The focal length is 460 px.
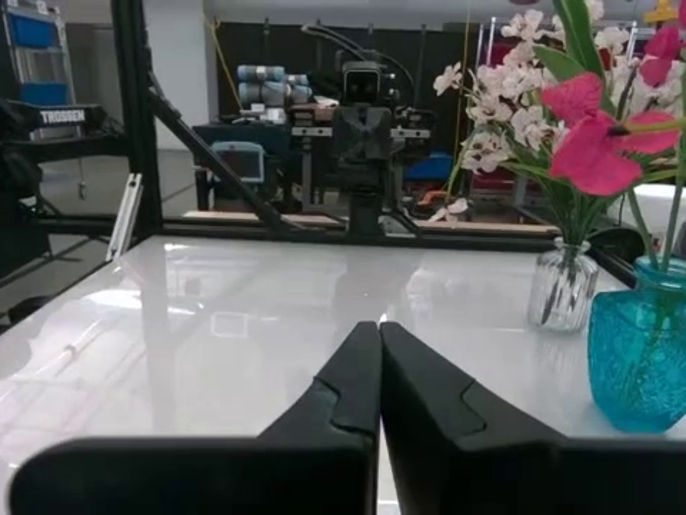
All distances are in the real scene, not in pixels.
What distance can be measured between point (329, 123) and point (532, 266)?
36.4 cm

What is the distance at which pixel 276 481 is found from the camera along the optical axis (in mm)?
35

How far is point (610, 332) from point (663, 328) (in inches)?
1.38

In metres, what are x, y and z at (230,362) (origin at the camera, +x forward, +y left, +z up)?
(0.418, 0.102, -0.095)

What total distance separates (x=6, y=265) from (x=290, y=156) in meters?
1.814

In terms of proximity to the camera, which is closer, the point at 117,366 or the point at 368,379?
the point at 368,379

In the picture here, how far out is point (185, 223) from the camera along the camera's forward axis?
80.2 centimetres

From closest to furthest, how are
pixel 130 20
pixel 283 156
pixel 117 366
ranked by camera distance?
pixel 117 366
pixel 130 20
pixel 283 156

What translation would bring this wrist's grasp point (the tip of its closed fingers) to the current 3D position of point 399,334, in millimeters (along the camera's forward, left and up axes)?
(-11, -3, 3)

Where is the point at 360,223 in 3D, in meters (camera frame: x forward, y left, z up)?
(0.747, -0.028, 0.054)

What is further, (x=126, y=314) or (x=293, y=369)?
(x=126, y=314)

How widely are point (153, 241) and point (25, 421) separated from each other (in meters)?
0.440

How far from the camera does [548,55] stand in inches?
9.22

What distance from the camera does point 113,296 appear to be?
53.7 centimetres

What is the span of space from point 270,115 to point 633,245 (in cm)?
232.1

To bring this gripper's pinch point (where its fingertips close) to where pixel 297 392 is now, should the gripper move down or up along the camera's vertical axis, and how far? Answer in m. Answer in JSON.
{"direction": "down", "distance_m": 0.092}

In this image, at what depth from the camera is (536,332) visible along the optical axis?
1.625 feet

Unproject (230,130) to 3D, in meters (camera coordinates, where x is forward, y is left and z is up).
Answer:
(2.696, 0.658, 0.738)

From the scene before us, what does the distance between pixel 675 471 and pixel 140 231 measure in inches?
31.38

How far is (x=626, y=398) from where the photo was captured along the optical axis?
34.4 cm

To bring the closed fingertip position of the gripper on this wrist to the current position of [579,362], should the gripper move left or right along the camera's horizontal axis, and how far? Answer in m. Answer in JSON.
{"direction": "right", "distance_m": 0.217}

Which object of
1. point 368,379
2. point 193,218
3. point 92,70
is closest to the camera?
point 368,379

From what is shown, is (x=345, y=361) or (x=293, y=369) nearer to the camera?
(x=345, y=361)

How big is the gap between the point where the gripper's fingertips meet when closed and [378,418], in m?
0.045

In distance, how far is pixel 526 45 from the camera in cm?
36.8

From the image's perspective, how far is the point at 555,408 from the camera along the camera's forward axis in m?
0.376

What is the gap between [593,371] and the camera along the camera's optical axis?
1.222ft
